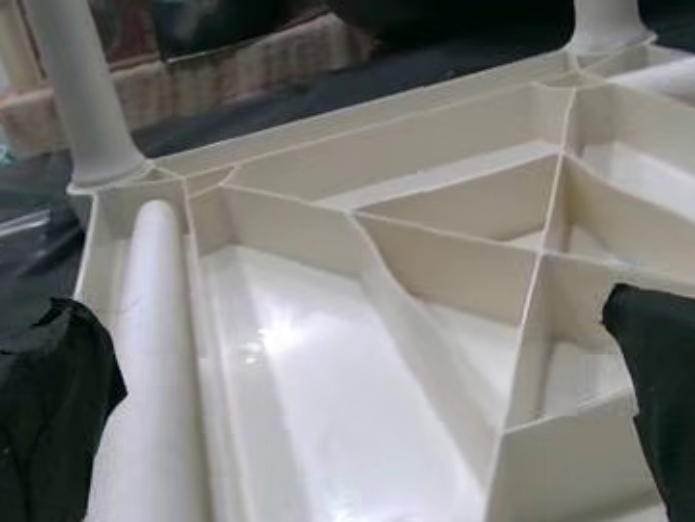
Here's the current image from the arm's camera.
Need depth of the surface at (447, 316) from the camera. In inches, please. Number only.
12.3
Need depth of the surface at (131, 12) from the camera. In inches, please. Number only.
42.4
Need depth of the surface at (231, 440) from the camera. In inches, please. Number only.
10.3
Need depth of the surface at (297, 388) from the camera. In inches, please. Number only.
11.2
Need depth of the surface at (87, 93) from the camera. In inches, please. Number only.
17.7
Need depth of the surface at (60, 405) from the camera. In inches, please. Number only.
3.3
